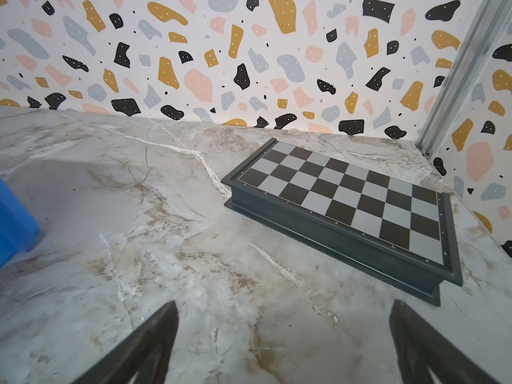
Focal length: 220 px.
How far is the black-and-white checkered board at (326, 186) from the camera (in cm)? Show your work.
Actual size ~ 22.0 cm
Edge pixels: (256, 160), (441, 229)
Size in pixels = sqrt((441 - 256)**2 + (229 - 160)**2) = 197 px
Distance = focal length * actual size / size in pixels = 220 * 22.0 / 197 = 24.6 cm
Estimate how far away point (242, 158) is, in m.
0.35
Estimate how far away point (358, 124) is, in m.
0.48
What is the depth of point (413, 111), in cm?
45.4
